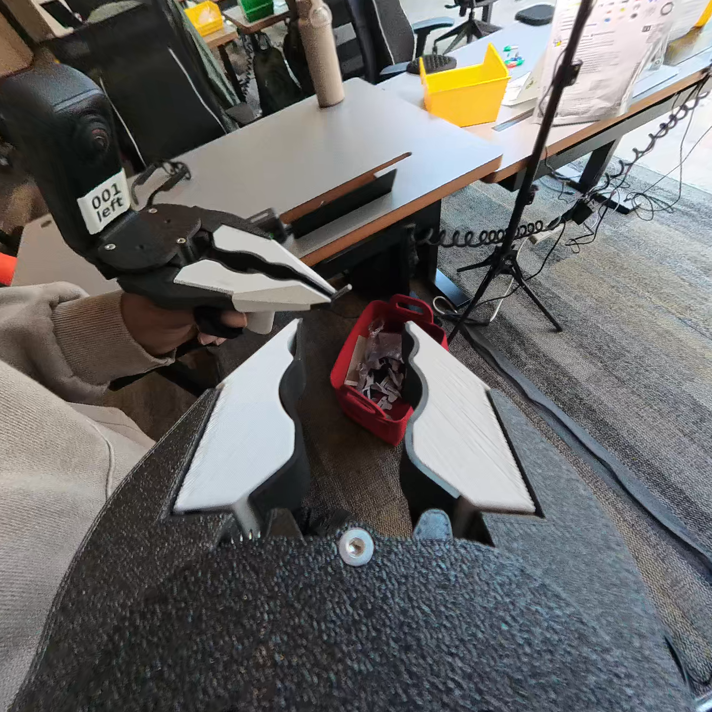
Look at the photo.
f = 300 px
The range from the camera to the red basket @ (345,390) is 38.7in.
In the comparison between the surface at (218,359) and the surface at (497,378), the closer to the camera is the surface at (497,378).
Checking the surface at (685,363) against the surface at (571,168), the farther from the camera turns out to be the surface at (571,168).
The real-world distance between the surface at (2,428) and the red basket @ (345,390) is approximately 33.1in.
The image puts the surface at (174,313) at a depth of 8.9in.
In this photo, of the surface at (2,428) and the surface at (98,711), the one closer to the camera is the surface at (98,711).
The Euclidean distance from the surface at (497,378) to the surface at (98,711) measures 52.1in.
